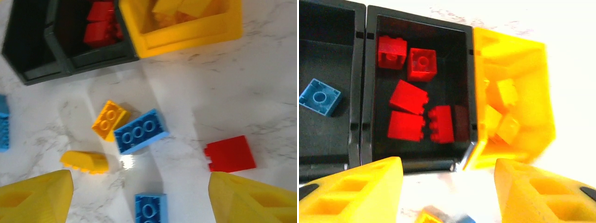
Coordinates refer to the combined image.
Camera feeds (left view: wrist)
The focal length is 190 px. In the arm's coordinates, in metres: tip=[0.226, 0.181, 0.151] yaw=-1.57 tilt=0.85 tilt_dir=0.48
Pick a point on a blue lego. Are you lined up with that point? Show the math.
Blue lego: at (141, 130)
Going straight down, the gripper lands at: (200, 173)
Error right in the picture ≈ -0.063 m
Error up in the picture ≈ 0.049 m
Picture right, in the arm's axes = (cos(yaw), sin(yaw)) = (cos(-1.57), sin(-1.57)) = (0.001, -1.000)
Picture up, in the arm's axes = (-sin(yaw), cos(yaw)) = (1.000, 0.001)
Move = error right · picture right + error up · picture up = -0.063 · (0.001, -1.000) + 0.049 · (1.000, 0.001) = (0.049, 0.063) m
Target = tip + move = (0.226, 0.181) + (0.049, 0.063) = (0.275, 0.244) m
Length of the move = √(0.049² + 0.063²) = 0.080 m
Lined up (within 0.02 m)? 0.080 ≥ 0.02, so no
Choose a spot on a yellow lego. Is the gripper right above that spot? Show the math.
Yellow lego: at (110, 118)
Going straight down, the gripper lands at: (200, 173)
Error right in the picture ≈ -0.108 m
Error up in the picture ≈ 0.068 m
Picture right, in the arm's axes = (cos(yaw), sin(yaw)) = (cos(-1.57), sin(-1.57)) = (0.001, -1.000)
Picture up, in the arm's axes = (-sin(yaw), cos(yaw)) = (1.000, 0.001)
Move = error right · picture right + error up · picture up = -0.108 · (0.001, -1.000) + 0.068 · (1.000, 0.001) = (0.068, 0.108) m
Target = tip + move = (0.226, 0.181) + (0.068, 0.108) = (0.294, 0.289) m
Length of the move = √(0.068² + 0.108²) = 0.128 m
Lined up (within 0.02 m)? 0.128 ≥ 0.02, so no
